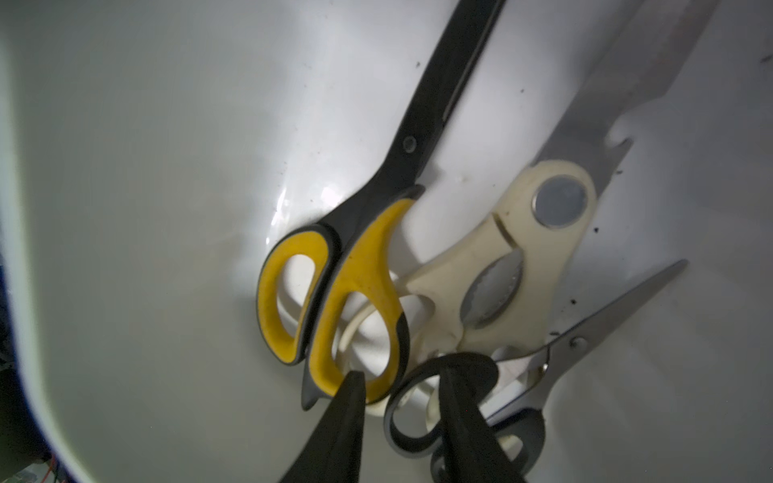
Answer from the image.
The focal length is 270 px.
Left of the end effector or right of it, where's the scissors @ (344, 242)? Left
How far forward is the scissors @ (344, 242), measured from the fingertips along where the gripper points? About 2.9 centimeters
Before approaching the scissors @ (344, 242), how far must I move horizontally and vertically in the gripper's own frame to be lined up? Left by 1.7 centimeters and up by 4.1 centimeters
